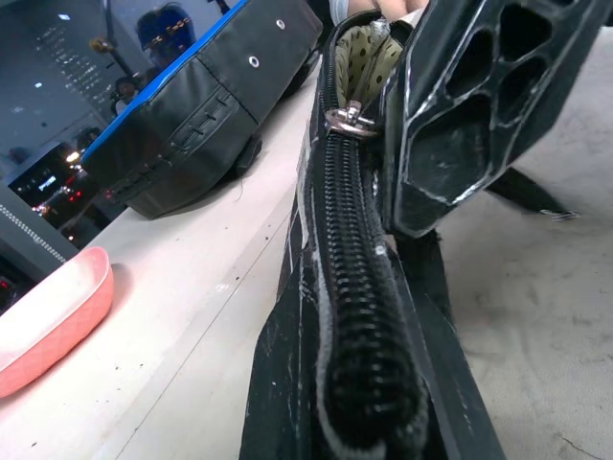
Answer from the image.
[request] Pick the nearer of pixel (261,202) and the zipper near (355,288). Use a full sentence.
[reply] Of pixel (261,202) and the zipper near (355,288), the shallower in depth is the zipper near (355,288).
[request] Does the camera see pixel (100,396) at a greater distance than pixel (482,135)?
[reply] yes
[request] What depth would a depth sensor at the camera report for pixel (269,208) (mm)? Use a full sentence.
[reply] In this image, the depth of pixel (269,208) is roughly 312 mm.
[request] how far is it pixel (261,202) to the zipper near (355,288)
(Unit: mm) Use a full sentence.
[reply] The 3D distance between pixel (261,202) and the zipper near (355,288) comes to 278 mm.
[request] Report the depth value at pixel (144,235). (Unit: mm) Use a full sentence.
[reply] The distance from the camera to pixel (144,235) is 437 mm.
